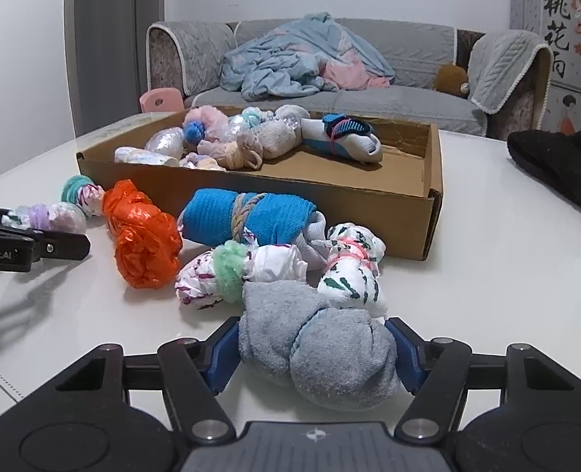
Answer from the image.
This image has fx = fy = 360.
- Quick one: depth of the point at (558, 98) in centimetres? Tell me briefly.
- Approximately 109.7 cm.
- How far is the point at (132, 241) from where the picture was taken in centimetres? Tell me briefly.
- The camera is 17.8 cm from the point at (132, 241).
- Please determine how far apart the point at (575, 119) and the point at (309, 465) are. Answer in centimetres. Tell me briefly.
- Somewhere around 170.5 cm.
- please estimate depth for the point at (474, 136)
Answer in centimetres. Tell me briefly.
- It's about 53.1 cm away.
- Give me the direct distance from the point at (307, 394) to the point at (132, 241). Answer in centimetres. Tell me briefly.
- About 12.5 cm.
- Give me the depth of the point at (307, 394). Answer in centimetres. Tell me briefly.
- Its depth is about 10.6 cm.
- Answer this for the image: the point at (358, 240) closer to the camera than the point at (575, 119)? (yes/no)
- Yes
